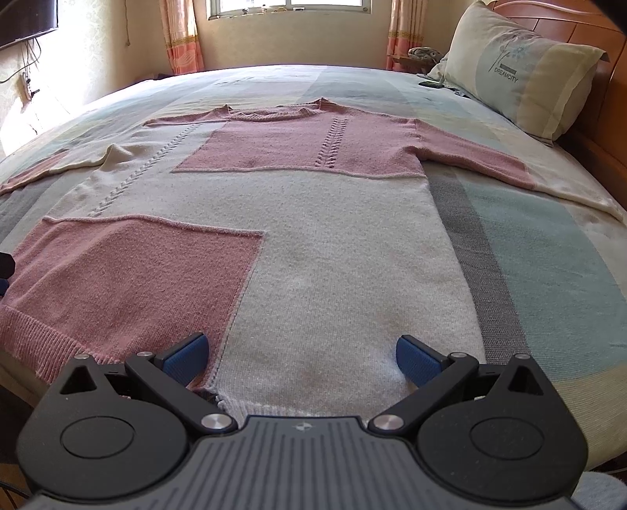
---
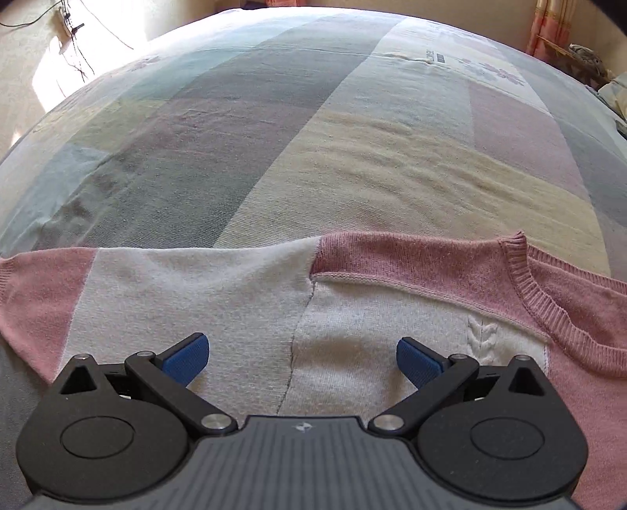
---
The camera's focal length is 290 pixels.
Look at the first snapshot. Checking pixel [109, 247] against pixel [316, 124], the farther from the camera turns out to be pixel [316, 124].
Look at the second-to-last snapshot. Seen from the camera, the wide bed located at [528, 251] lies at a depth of 208 mm.
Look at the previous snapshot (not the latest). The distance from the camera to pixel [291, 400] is 129 mm.
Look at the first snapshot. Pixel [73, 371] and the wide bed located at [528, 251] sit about 312 mm from each other.
